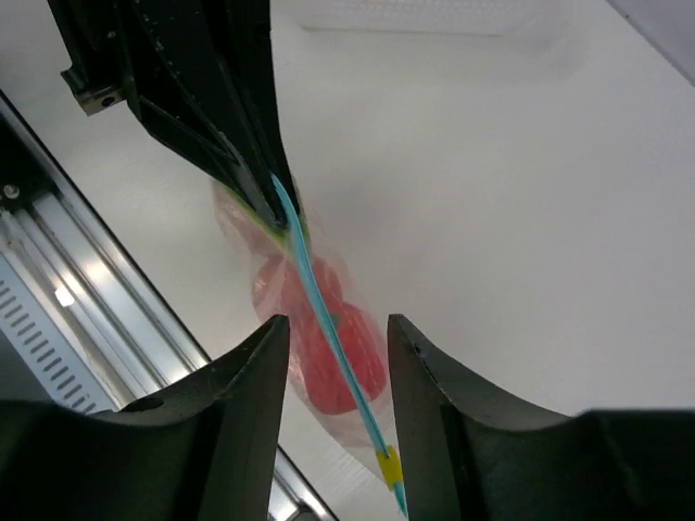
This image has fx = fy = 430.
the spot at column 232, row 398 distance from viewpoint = 79 millimeters
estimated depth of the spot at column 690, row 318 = 490 millimeters
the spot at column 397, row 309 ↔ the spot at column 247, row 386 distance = 374 millimeters
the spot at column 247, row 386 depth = 87 millimeters
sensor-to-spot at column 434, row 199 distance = 488 millimeters
